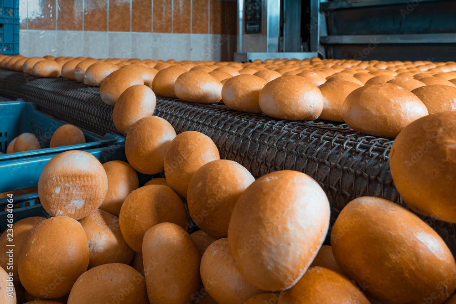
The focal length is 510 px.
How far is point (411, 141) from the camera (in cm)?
54.0
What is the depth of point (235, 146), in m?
0.766
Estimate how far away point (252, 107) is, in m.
0.819
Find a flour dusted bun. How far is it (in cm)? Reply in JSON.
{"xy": [382, 109], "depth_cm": 63.8}
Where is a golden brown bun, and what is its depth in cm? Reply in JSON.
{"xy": [278, 229], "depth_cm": 51.4}
